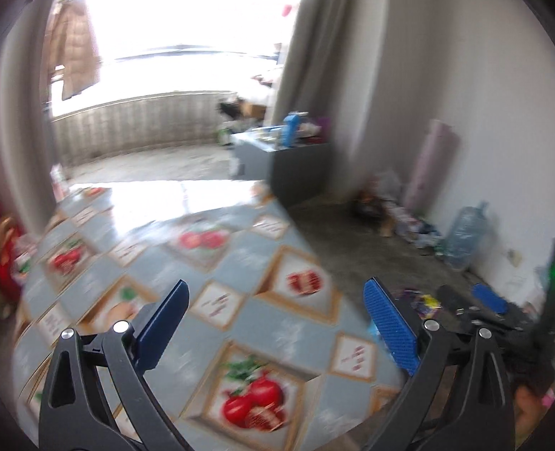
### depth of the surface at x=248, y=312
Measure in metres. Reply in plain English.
The camera is separated from the surface at x=248, y=312 by 0.294m.

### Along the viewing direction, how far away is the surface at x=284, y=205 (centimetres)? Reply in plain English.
The surface at x=284, y=205 is at a depth of 135.5cm.

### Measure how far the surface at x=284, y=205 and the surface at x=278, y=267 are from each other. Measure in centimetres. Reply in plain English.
As the crow flies, the surface at x=284, y=205 to the surface at x=278, y=267 is 100.5cm.

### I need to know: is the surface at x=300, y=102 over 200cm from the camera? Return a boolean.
false

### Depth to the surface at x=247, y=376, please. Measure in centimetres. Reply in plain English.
The surface at x=247, y=376 lies at roughly 22.0cm from the camera.

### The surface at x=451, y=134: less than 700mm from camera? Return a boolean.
false

